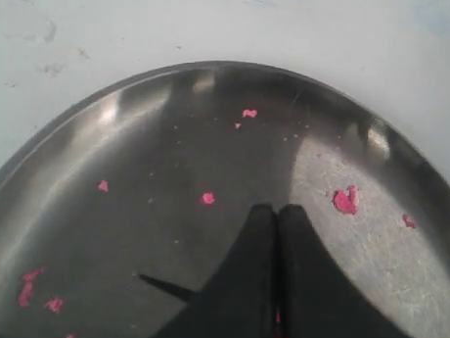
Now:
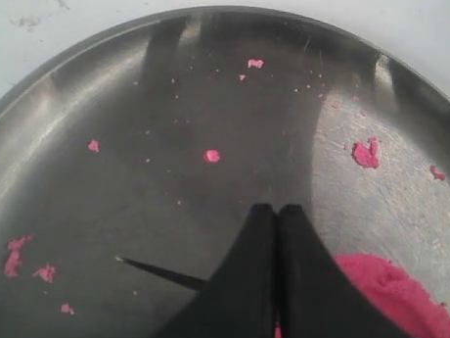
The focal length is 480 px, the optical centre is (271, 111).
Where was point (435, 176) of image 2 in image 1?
[407, 224]
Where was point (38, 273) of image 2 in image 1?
[48, 304]
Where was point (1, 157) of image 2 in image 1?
[25, 193]
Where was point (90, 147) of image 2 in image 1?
[100, 187]
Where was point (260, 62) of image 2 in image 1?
[254, 112]
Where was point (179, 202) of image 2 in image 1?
[177, 240]
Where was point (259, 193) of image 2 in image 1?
hidden
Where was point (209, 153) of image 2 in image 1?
[205, 195]
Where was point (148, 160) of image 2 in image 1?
[150, 200]
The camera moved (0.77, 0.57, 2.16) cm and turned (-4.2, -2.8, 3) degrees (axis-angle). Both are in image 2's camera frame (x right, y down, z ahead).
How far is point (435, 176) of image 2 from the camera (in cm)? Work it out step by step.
Same point in image 1: (407, 224)
Lens distortion: small
Without the rotation = (407, 224) rotated by (4.2, 2.8, -3) degrees = (435, 181)
Shift in y = 181 - 176 = 5 px, too small to triangulate
Depth ≈ 23.5 cm
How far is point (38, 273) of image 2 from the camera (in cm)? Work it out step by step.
Same point in image 1: (48, 304)
Lens distortion: small
Without the rotation = (48, 304) rotated by (4.2, 2.8, -3) degrees = (90, 271)
Shift in x = 90 - 38 = 52 px
Pixels from centre = 90 - 271 = -181 px
Depth = (focal length × move right - pixels from centre × move ahead) / shift = (480 × 0.77 - (-181) × 2.16) / 52 = (369.6 - (-390.96)) / 52 = 760.56 / 52 = 14.6 cm
